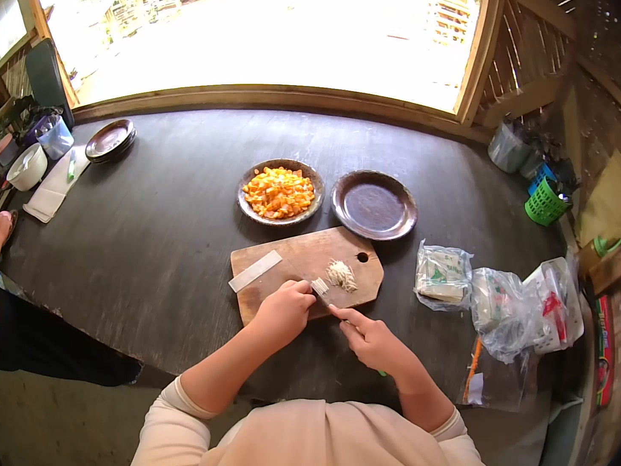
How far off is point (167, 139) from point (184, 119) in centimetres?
11.2

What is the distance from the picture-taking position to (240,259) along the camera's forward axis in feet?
1.547

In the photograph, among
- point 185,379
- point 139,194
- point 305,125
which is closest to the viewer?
point 185,379

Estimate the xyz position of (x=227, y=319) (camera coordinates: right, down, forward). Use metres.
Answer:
(-0.143, 0.154, 0.429)

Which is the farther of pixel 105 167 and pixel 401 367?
pixel 105 167

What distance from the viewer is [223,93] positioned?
78.7 centimetres

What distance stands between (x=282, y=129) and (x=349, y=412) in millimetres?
696

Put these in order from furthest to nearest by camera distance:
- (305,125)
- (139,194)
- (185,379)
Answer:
(305,125), (139,194), (185,379)

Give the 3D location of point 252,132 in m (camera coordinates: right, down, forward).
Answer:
(-0.161, -0.290, 0.707)

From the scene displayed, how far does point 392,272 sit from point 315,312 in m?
0.172

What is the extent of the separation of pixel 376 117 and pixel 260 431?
0.836 meters

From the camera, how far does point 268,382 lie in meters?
0.375

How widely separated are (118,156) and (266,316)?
0.686m

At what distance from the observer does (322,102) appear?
76.5cm

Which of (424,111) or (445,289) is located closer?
(445,289)

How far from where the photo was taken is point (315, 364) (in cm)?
39.8

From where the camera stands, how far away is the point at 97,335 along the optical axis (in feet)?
1.222

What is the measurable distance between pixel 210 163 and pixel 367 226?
424 millimetres

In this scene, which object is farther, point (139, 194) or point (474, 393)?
point (139, 194)

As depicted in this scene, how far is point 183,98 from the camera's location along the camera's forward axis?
0.797 m

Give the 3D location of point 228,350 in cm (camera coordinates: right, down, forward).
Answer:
(-10.5, 15.7, 31.2)

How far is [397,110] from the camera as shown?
75.5 centimetres

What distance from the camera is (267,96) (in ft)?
2.551
